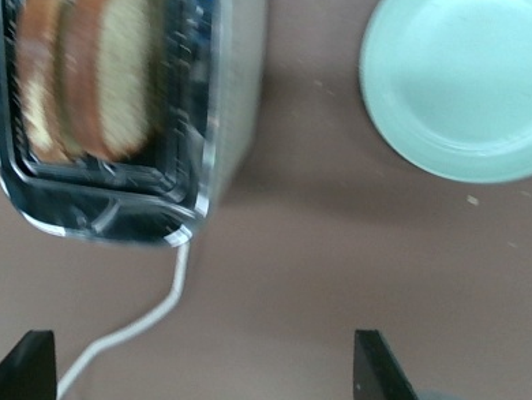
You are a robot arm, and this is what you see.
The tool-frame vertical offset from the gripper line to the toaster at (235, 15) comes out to thirteen centimetres up.
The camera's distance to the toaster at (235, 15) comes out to thirty-three centimetres.
